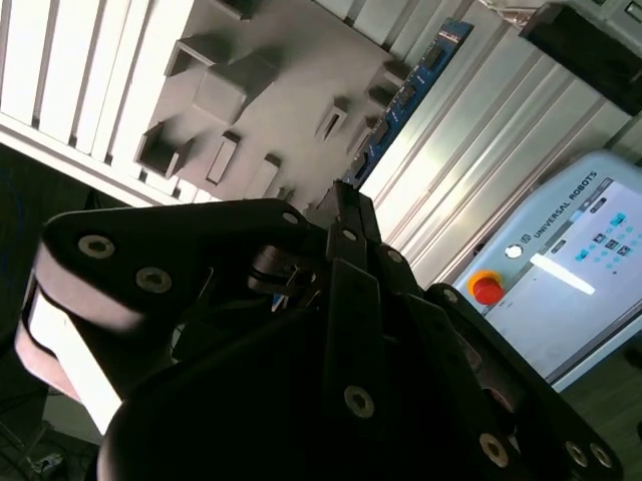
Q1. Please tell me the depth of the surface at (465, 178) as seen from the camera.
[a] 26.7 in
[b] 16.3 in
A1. [b]

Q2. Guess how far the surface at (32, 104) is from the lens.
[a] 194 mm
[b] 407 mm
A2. [b]

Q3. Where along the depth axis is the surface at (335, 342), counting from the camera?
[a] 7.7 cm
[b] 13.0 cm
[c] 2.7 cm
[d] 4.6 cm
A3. [a]

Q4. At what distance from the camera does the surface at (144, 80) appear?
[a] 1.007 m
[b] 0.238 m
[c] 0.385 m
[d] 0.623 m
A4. [c]

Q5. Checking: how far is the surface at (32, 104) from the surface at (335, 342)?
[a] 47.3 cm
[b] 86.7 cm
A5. [a]

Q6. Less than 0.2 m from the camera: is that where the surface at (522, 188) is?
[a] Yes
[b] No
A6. [b]

